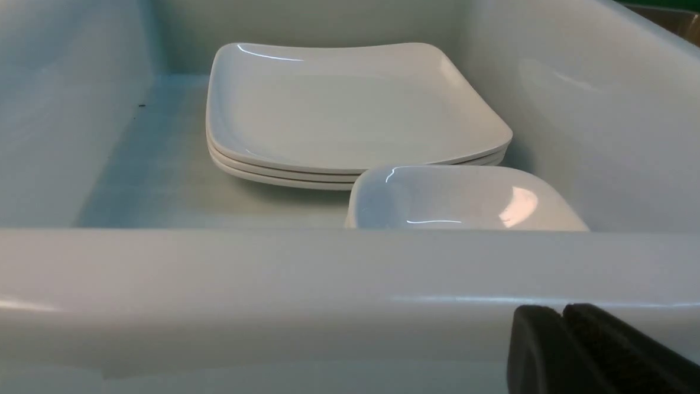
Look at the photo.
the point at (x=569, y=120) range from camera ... 386 mm.
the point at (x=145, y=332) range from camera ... 115 mm.
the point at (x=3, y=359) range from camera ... 118 mm.
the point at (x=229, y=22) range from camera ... 541 mm.
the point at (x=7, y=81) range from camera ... 286 mm.
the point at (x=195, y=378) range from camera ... 123 mm.
